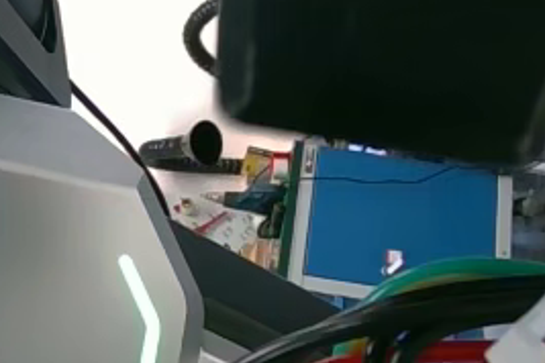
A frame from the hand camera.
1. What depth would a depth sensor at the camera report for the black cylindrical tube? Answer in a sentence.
The depth of the black cylindrical tube is 2.773 metres.
